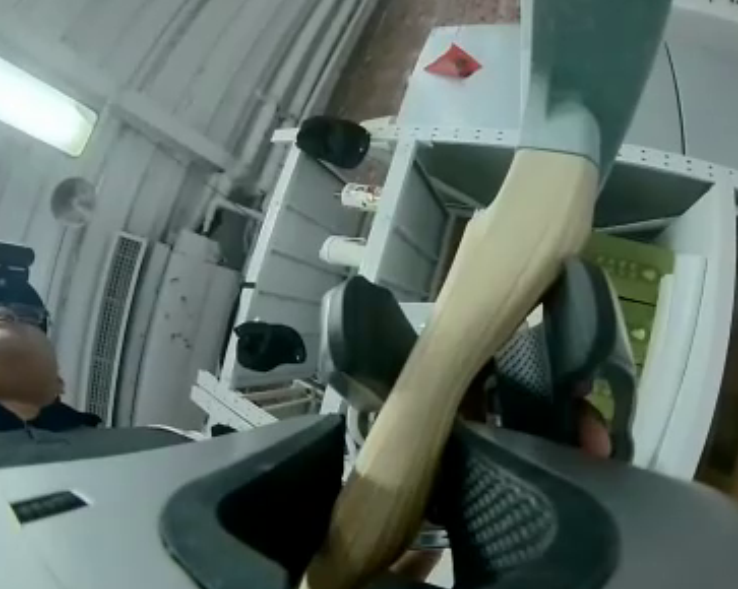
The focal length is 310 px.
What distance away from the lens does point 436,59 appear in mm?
884

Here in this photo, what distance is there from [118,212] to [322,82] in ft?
4.717

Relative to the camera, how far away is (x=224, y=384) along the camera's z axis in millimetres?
1028

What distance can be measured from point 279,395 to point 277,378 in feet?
0.523

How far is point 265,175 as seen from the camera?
1.700 m

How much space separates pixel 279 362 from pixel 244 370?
0.838ft

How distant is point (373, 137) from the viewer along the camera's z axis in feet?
2.895

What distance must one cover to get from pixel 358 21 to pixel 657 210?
231.4cm

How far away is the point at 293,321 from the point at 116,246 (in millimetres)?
975

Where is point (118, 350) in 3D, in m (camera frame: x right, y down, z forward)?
(-1.260, 0.295, 1.340)

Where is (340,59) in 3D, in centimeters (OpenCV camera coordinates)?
(-22.2, -160.1, 178.5)

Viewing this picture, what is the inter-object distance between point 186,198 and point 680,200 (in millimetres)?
2289

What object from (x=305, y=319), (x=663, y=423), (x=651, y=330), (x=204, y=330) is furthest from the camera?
(x=204, y=330)

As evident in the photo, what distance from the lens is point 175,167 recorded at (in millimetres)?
1586

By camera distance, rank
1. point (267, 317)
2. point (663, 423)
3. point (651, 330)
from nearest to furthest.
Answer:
point (663, 423) < point (651, 330) < point (267, 317)

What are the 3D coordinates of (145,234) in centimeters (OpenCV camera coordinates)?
(-127.9, -32.2, 155.2)

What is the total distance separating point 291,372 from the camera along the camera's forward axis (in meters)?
1.336

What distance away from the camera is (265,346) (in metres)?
0.876

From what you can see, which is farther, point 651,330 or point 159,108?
point 159,108

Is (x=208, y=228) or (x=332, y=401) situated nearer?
(x=332, y=401)

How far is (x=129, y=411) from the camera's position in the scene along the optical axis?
1.448 meters

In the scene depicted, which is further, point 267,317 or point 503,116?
point 267,317

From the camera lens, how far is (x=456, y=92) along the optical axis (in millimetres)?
826
